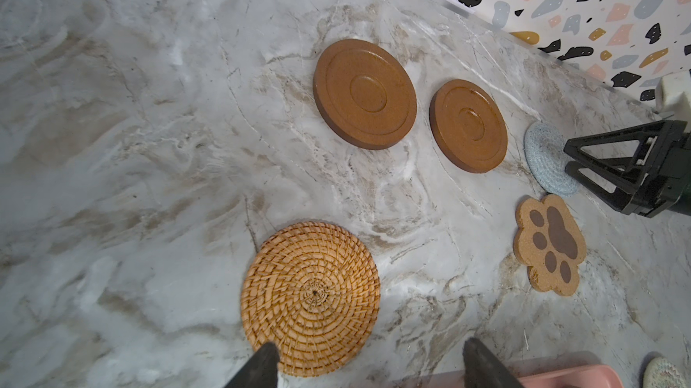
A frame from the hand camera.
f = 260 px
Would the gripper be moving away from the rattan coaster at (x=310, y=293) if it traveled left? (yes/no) no
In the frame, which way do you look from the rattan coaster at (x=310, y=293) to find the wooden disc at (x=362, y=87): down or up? up
